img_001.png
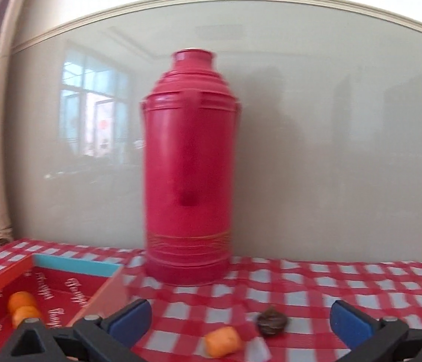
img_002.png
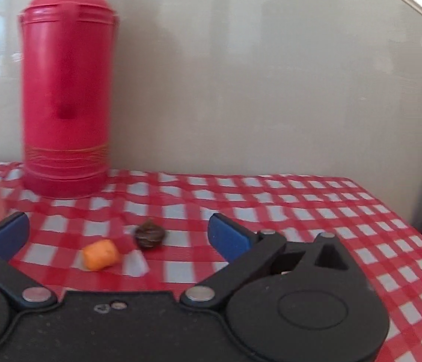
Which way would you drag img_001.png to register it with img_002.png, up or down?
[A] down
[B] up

[B] up

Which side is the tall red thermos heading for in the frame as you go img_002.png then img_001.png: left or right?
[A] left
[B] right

[B] right

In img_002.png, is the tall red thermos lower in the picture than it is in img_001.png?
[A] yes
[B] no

[B] no

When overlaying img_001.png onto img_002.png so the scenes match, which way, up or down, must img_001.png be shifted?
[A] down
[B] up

[B] up

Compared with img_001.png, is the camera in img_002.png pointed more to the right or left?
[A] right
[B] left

[A] right

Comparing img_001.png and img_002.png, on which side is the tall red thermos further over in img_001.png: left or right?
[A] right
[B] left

[A] right

